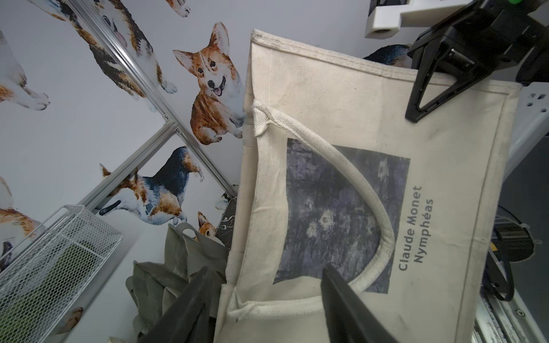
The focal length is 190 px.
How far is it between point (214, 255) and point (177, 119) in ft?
1.828

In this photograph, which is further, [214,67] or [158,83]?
[158,83]

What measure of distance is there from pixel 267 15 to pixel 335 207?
1.660 ft

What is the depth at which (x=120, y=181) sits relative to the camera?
1.923 ft

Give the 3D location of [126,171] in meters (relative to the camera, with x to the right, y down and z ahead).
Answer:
(-0.429, 0.011, 0.581)

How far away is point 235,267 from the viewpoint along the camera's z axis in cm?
20.7

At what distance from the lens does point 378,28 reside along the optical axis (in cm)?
21.5

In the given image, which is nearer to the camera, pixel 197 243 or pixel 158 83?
pixel 197 243

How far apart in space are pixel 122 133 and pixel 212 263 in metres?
0.499

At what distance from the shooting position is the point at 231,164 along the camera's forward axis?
0.867 m

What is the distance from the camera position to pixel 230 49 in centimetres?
57.6

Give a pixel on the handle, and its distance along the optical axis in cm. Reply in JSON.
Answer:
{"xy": [386, 225], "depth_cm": 23.8}

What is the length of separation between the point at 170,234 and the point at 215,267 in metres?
0.129

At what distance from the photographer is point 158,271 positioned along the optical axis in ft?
1.291

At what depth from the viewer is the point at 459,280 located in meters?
0.253

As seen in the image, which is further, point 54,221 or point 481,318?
point 54,221

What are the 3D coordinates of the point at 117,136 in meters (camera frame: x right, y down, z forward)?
(-0.475, -0.091, 0.603)

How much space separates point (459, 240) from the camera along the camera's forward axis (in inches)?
9.81
